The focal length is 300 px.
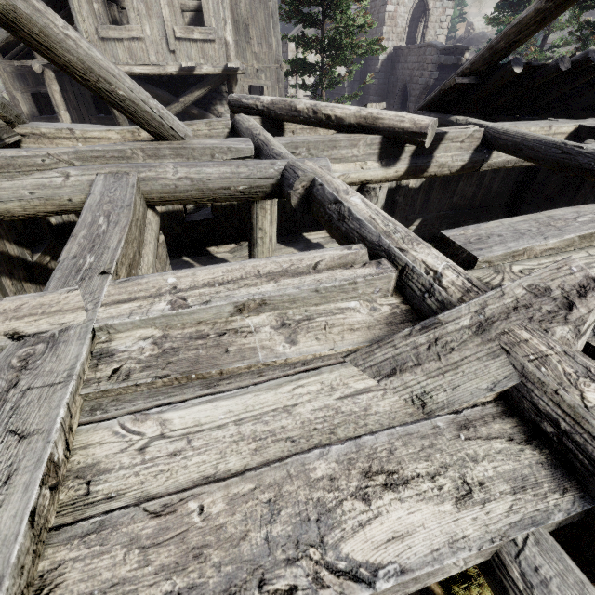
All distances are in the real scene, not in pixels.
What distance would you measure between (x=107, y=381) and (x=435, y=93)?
29.2 feet

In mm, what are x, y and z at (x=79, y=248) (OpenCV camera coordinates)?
(-1463, -328, 1997)

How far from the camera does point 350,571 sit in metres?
0.82

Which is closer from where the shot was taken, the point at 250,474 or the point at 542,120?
the point at 250,474

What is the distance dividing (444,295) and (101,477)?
1672 millimetres

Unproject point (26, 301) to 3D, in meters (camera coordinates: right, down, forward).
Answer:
(-1.43, 0.02, 1.56)

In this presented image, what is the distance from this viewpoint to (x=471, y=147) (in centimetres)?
599

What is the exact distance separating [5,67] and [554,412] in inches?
802

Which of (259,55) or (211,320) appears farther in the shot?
(259,55)

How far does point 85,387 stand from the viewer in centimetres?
125

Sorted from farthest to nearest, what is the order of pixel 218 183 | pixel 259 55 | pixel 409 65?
pixel 409 65 → pixel 259 55 → pixel 218 183

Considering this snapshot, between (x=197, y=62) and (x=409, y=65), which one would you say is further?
(x=409, y=65)

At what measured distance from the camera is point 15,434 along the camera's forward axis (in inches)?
39.6

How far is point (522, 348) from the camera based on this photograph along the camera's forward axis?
4.05 feet

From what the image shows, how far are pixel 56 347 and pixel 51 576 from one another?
83cm

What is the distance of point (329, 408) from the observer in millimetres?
1241

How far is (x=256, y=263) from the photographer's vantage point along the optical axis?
1.82m

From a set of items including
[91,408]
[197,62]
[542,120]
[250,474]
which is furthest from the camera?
[197,62]

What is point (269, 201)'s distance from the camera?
528 cm

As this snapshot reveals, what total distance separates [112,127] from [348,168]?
4898mm

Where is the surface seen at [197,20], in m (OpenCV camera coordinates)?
(-5.60, -15.50, 16.67)

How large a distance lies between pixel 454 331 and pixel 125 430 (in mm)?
1460

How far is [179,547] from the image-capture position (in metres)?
0.88
